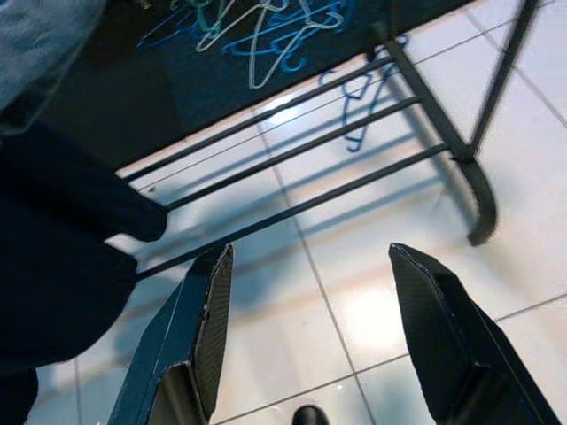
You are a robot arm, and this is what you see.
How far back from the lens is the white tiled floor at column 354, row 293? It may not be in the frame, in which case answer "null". Approximately 62.9 cm
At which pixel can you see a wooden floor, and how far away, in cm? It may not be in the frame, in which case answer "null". null
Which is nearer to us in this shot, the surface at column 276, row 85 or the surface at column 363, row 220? The surface at column 363, row 220
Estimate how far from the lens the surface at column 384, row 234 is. Approximately 65.7 cm
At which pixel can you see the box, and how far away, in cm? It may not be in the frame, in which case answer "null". null
